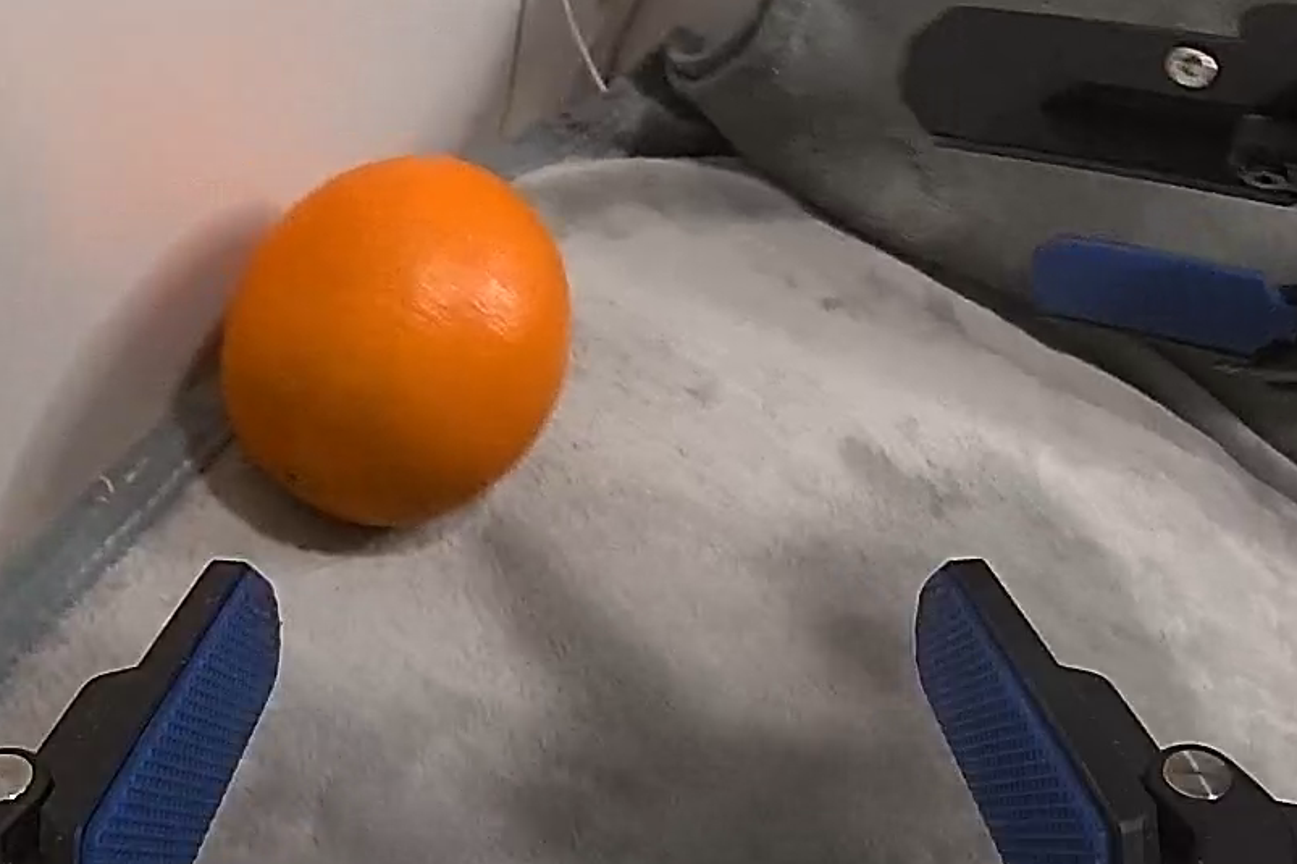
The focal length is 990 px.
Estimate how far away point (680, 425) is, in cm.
23.2
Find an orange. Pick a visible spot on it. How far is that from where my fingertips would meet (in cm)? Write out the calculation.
Where the fingertips would meet: at (594, 565), depth ≈ 13.1 cm
Orange: at (396, 331), depth ≈ 16.1 cm
Forward = object depth - fingertip depth = 16.1 - 13.1 = 3.0 cm
Right of the fingertips ≈ -3.3 cm
Down from the fingertips ≈ -3.1 cm
Distance = √(forward² + right² + down²) = √(3.0² + (-3.3)² + (-3.1)²) = 5.4 cm
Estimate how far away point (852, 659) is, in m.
0.19
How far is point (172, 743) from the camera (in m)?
0.08
